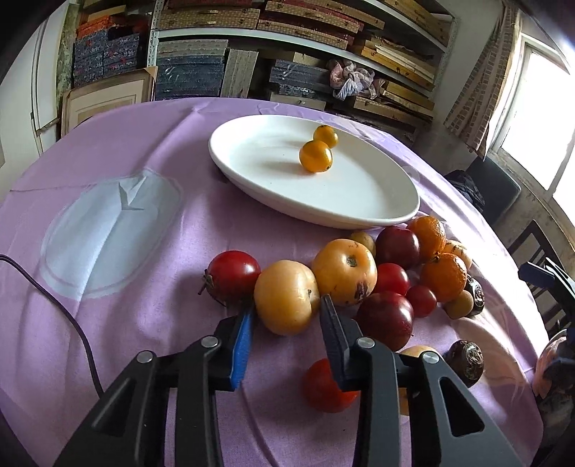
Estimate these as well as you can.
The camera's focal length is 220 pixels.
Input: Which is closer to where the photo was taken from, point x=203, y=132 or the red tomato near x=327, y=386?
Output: red tomato near x=327, y=386
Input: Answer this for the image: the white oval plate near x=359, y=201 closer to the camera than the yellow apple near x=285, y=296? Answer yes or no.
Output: No.
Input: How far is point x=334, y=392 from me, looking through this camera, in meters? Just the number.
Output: 0.085
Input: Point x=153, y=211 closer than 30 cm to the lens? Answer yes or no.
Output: Yes.
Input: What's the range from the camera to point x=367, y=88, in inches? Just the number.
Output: 41.0
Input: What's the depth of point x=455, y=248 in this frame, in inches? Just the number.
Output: 7.2
